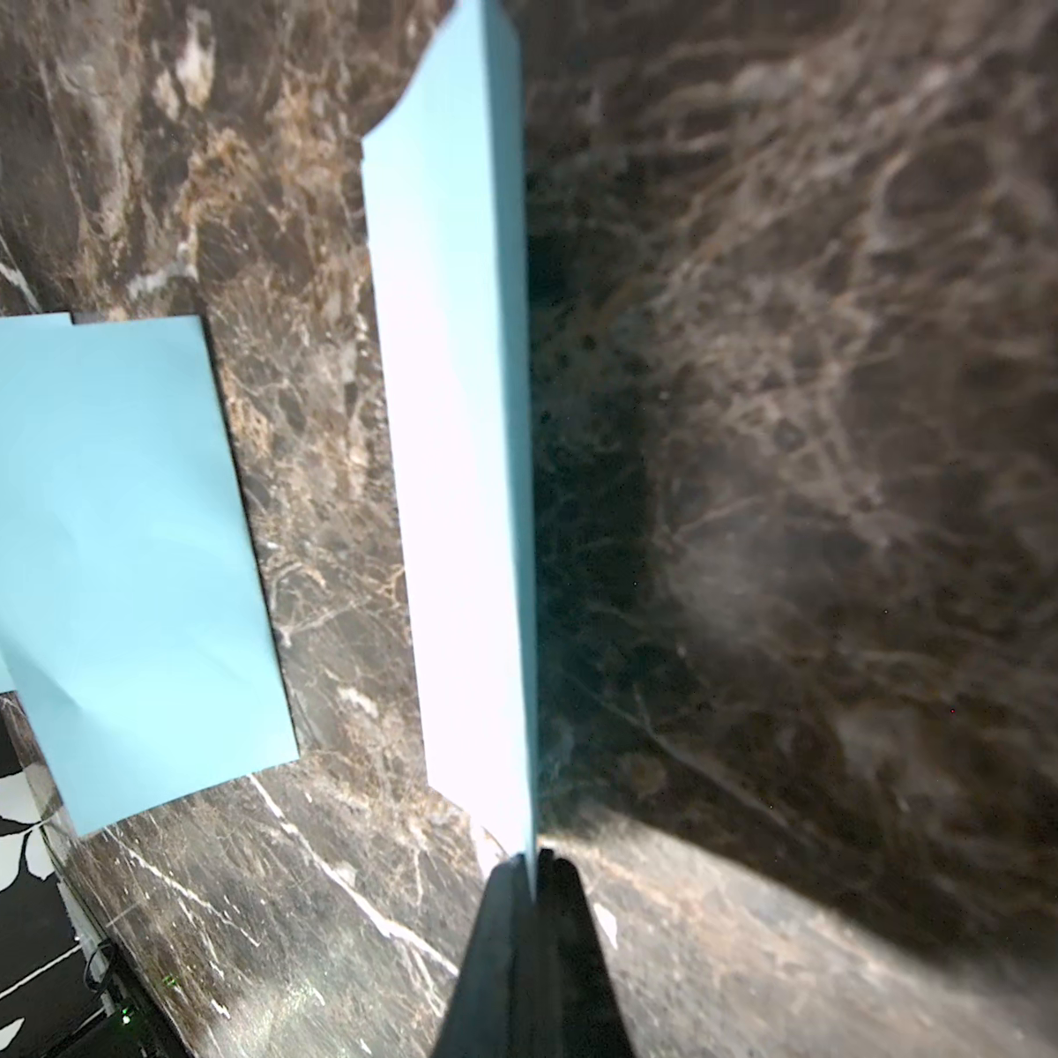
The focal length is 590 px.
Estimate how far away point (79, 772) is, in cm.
15.4
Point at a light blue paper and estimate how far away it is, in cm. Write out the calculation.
Position in the image: (60, 438)
Edge pixels: (30, 330), (171, 798)
Span in the image = √((171 - 30)² + (798 - 330)²) = 489 px
Physical span ≈ 11.7 cm
Distance from the camera = focal length · physical span / span in the image = 590 · 11.7 / 489 = 14.1 cm
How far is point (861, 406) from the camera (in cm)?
6.5
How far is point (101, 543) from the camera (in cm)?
14.5
